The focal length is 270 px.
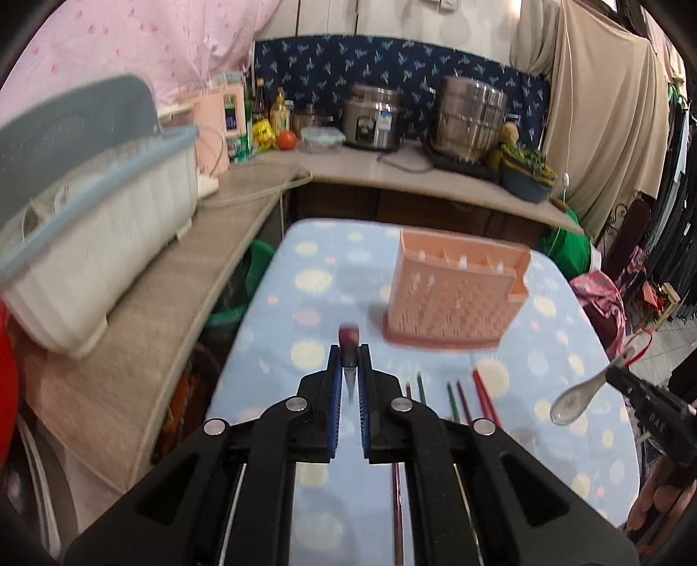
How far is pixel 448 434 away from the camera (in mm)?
66

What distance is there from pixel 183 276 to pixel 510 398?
49.4 cm

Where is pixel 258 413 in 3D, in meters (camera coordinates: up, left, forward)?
(-0.152, 0.106, 0.272)

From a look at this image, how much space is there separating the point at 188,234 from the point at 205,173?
28.9 cm

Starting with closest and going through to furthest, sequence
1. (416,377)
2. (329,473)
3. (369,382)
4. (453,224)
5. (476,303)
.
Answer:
(369,382) < (329,473) < (476,303) < (416,377) < (453,224)

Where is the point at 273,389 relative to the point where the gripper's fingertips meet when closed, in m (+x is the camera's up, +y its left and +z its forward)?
(-0.096, 0.091, 0.167)

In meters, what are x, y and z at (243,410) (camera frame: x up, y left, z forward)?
(-0.151, 0.124, 0.272)

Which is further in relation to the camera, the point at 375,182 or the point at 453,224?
the point at 453,224

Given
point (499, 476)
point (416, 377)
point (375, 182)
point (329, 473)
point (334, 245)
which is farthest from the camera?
point (375, 182)

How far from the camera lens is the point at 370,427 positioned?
0.070 meters

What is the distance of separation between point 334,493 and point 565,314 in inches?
20.77

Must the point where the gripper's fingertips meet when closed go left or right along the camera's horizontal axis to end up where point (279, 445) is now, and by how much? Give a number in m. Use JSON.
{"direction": "left", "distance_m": 0.018}

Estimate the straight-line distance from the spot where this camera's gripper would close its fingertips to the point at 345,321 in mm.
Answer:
257

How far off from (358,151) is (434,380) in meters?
0.865

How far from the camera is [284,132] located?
2.815 ft

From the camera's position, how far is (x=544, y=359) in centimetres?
33.9

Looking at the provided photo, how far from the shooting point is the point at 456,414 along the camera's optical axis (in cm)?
28.4

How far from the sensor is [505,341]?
36.9cm

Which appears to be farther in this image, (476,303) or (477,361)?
(477,361)

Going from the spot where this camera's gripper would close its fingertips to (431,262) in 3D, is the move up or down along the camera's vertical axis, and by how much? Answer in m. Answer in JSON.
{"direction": "up", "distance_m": 0.055}

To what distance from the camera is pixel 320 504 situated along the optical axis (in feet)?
0.662

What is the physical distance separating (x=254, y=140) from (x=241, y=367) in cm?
88.0

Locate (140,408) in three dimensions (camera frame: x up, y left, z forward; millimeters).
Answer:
(-129, 212, 188)

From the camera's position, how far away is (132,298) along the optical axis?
289 millimetres

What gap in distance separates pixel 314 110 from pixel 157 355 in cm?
115.8

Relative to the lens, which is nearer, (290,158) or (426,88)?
(290,158)

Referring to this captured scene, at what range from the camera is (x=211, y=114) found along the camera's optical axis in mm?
510
